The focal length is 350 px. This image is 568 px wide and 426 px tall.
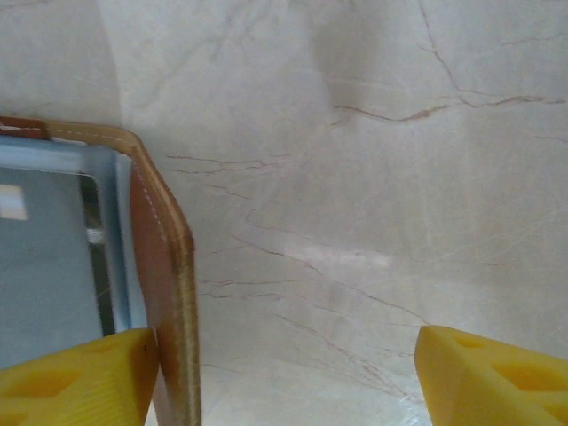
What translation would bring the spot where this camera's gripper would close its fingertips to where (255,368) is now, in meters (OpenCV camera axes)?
(-0.011, 0.026, 0.043)

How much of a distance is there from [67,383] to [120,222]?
0.049 m

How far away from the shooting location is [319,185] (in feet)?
0.345

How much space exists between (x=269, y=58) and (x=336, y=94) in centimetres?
2.1

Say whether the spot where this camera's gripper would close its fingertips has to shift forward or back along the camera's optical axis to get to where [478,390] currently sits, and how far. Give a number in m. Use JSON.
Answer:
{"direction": "back", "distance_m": 0.028}

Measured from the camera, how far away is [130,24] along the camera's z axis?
9.6cm

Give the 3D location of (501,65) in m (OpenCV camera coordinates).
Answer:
(0.056, -0.037, 0.086)

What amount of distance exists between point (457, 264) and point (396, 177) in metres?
0.034

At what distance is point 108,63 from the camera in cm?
10.1

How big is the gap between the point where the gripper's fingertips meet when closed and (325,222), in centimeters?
3.9

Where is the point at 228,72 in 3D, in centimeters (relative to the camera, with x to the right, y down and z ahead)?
(-1.4, -4.0, 9.7)

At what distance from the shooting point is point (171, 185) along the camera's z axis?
11.3cm

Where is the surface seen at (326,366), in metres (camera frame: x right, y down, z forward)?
(0.017, 0.057, 0.130)

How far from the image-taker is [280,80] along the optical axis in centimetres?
9.6

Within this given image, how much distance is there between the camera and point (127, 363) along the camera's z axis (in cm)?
7.7

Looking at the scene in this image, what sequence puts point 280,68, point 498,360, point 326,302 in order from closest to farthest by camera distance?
1. point 498,360
2. point 280,68
3. point 326,302

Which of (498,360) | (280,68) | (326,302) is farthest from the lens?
(326,302)

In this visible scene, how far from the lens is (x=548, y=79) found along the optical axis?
3.38 inches

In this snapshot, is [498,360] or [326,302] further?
[326,302]

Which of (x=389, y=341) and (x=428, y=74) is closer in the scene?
(x=428, y=74)

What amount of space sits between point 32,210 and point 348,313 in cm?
10.6

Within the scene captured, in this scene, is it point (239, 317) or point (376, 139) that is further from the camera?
point (239, 317)

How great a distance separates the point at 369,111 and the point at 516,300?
76mm

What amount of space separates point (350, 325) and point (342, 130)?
67 millimetres

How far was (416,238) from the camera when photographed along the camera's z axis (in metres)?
0.106

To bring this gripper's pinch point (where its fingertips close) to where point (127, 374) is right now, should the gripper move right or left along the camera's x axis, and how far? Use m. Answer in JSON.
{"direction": "left", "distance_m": 0.035}

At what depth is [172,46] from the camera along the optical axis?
97mm
